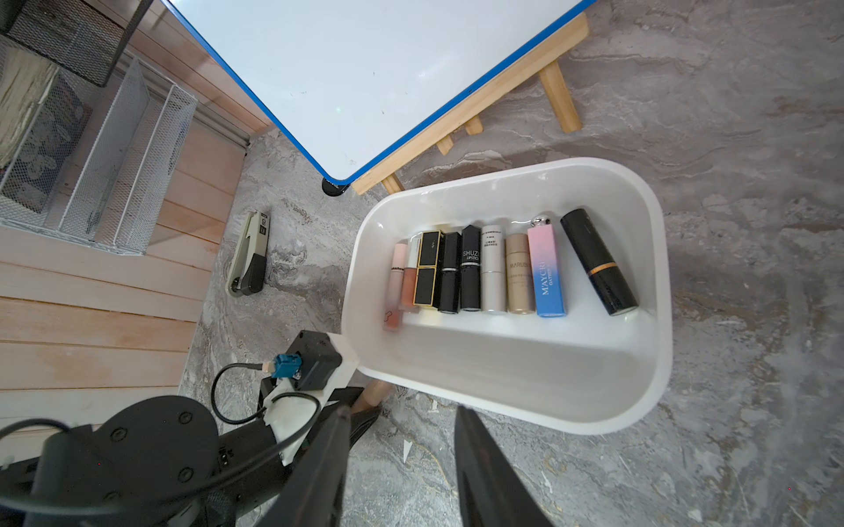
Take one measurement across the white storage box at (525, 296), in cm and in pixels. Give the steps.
Physical size ≈ 24.6 cm
Opposite edges: (345, 296), (670, 296)
Size in pixels = 670 − 345 = 325 px
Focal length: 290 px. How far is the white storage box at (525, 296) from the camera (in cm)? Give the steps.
Depth = focal length × physical size / size in pixels = 290 × 24.6 / 325 = 22.0 cm
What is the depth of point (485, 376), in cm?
25.9
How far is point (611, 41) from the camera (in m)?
0.277
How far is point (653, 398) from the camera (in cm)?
15.0
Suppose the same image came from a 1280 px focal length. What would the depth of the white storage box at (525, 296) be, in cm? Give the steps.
Depth = focal length × physical size / size in pixels = 1280 × 24.6 / 325 = 96.9 cm
